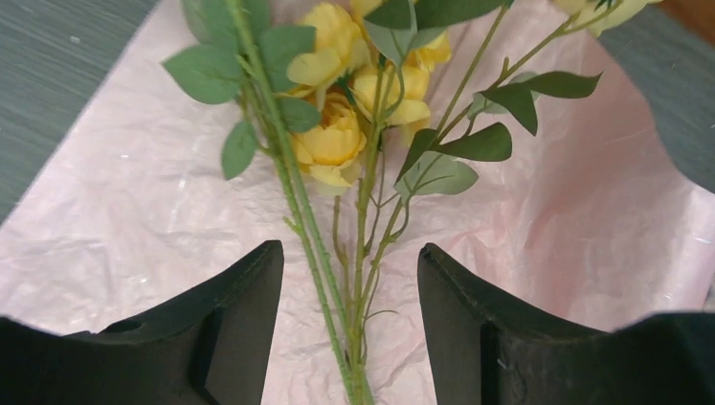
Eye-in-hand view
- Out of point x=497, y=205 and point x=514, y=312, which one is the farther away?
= point x=497, y=205
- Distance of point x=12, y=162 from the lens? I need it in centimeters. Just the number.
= 24.7
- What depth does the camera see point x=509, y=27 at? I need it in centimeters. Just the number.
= 25.0
